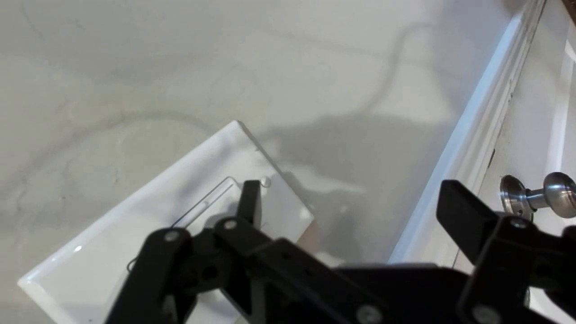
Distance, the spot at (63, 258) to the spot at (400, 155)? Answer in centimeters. Just about 24.8 centimeters.
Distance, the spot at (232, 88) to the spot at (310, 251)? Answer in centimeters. Just about 11.4 centimeters.
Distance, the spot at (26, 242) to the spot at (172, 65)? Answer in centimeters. Just about 11.1 centimeters.
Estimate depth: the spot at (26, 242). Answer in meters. The spot at (26, 242) sits about 0.131 meters away.
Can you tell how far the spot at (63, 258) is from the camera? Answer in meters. It's roughly 0.134 meters from the lens.
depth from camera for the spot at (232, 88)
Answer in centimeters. It's 20.7 centimeters away.
